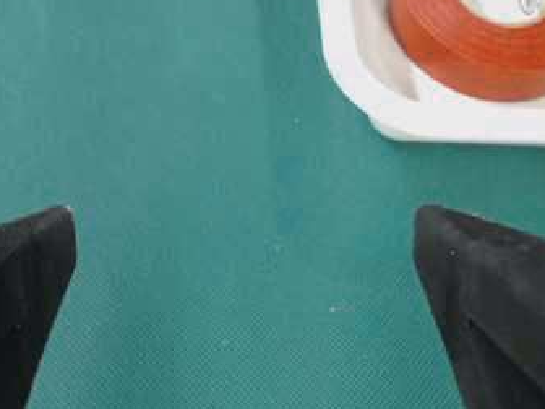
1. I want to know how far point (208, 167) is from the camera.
The z-distance from the camera to point (208, 167) is 337 mm.
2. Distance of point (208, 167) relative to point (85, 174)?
The straight-line distance between point (85, 174) and point (208, 167) is 39 mm.
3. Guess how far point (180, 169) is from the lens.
Looking through the camera, point (180, 169) is about 335 mm away.
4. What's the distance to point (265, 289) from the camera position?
Point (265, 289) appears at a camera distance of 316 mm.
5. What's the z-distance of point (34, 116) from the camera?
Along the camera's viewing axis, point (34, 116) is 337 mm out.
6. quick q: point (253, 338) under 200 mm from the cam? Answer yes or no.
No.
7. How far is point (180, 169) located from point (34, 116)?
The 3D distance between point (180, 169) and point (34, 116) comes to 50 mm.
